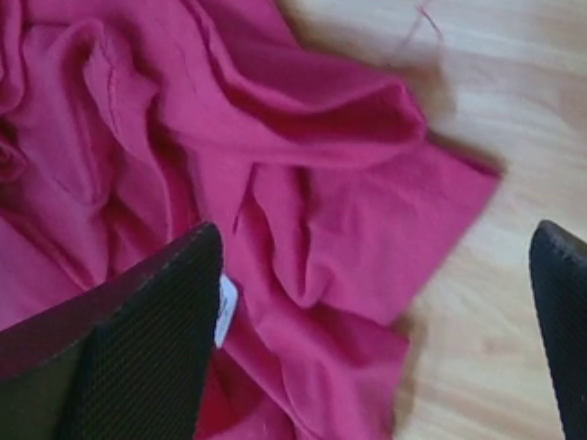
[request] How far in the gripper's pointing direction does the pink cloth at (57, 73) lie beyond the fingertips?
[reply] The pink cloth at (57, 73): 10.7 centimetres.
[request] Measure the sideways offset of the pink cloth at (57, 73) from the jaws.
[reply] Approximately 11.9 centimetres left.
